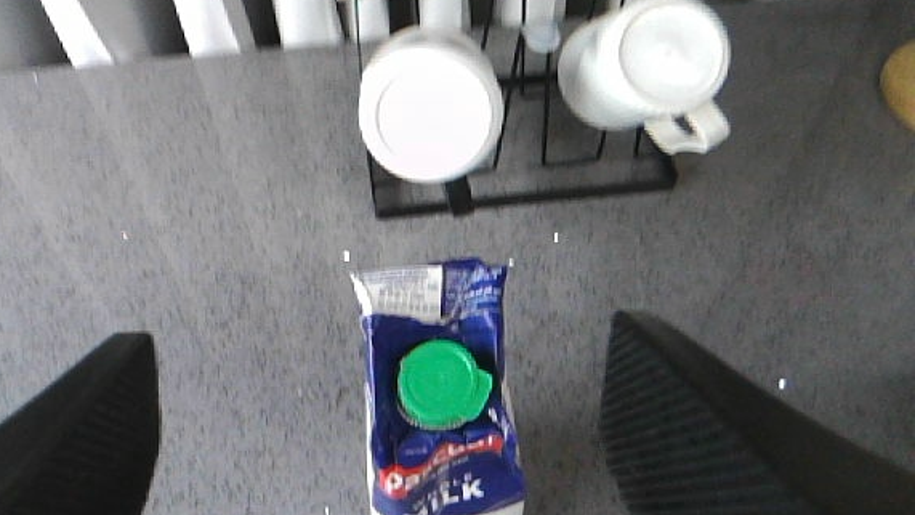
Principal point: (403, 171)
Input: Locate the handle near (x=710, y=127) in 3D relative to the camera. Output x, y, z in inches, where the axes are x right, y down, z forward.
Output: [7.6, -1.1, 19.5]
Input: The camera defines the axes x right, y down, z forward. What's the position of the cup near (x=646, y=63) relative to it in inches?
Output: [5.9, -2.6, 19.1]
